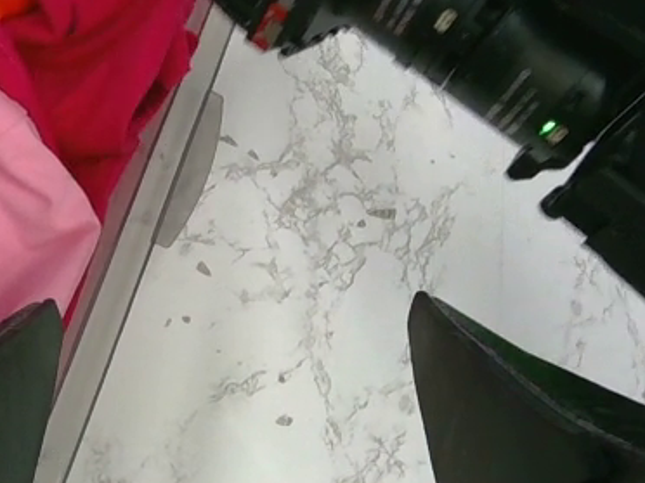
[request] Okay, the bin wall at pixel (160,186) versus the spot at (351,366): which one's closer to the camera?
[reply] The bin wall at pixel (160,186) is nearer the lens.
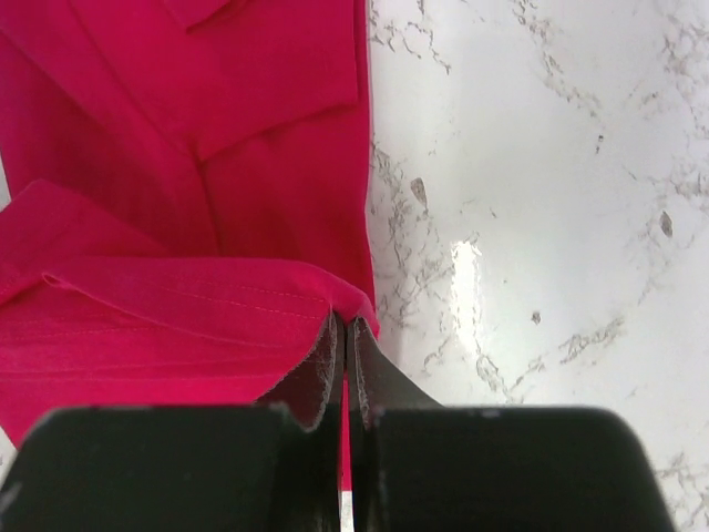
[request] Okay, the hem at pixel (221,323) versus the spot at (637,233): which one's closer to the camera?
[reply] The hem at pixel (221,323) is nearer the lens.
